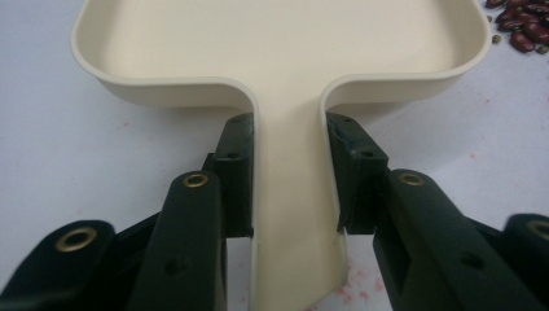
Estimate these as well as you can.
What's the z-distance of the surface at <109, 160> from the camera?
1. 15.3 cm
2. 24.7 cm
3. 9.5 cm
1

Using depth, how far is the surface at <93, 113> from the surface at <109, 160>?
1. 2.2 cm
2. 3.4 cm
2

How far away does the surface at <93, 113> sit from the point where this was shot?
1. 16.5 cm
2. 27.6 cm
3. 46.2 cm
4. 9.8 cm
1

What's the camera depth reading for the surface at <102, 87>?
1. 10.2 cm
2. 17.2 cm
2

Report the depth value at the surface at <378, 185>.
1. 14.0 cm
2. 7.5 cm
2

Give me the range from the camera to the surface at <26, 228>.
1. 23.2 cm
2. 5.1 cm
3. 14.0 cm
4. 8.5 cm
3

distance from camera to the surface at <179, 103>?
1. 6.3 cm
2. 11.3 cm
2

